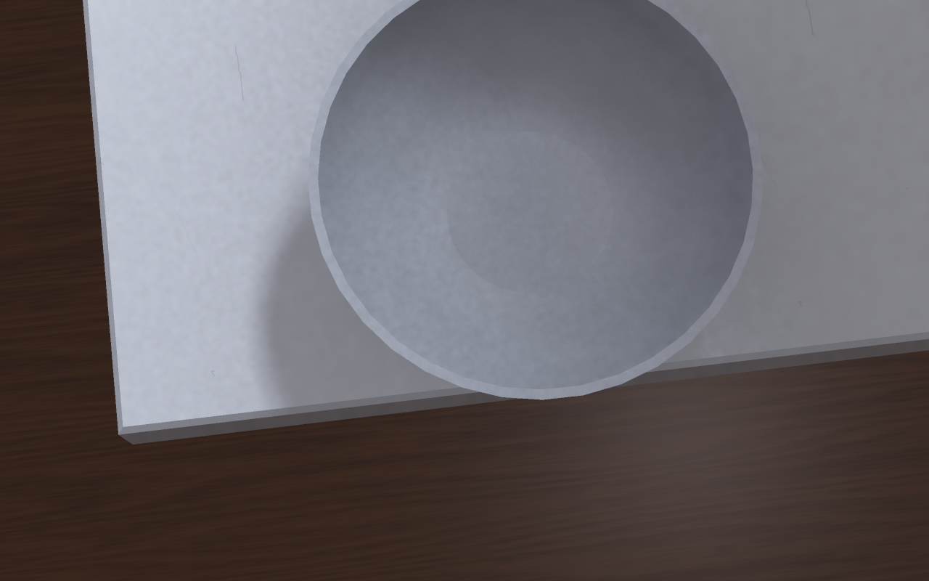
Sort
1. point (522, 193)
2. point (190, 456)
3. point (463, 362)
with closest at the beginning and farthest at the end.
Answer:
point (463, 362), point (522, 193), point (190, 456)

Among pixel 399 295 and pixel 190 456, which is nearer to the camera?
pixel 399 295

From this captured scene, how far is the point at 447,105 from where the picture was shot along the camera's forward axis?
23.28 inches

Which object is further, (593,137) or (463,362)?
(593,137)

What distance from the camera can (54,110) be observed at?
1.26m

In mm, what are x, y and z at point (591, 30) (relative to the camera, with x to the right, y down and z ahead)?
(40, -82, 579)

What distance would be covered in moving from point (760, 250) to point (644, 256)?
1.54 inches

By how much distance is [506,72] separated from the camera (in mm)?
592

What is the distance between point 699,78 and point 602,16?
36mm

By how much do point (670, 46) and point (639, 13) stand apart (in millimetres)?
14

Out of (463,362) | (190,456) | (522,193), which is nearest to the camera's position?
(463,362)

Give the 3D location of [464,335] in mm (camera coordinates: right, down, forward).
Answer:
(0, 14, 571)

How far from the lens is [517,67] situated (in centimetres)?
59.1

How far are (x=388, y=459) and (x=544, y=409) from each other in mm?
108

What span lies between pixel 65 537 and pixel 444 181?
69.1 centimetres

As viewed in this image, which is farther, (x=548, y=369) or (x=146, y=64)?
(x=146, y=64)

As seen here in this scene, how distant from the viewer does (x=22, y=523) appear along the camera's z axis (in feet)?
3.96

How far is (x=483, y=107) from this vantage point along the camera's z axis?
1.954ft

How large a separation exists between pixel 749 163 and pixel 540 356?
3.41 inches

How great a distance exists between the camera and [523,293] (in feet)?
1.92

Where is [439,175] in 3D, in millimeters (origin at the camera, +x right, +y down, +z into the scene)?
(-8, -37, 593)

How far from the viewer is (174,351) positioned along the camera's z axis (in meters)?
0.59

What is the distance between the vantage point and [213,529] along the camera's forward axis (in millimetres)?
1206
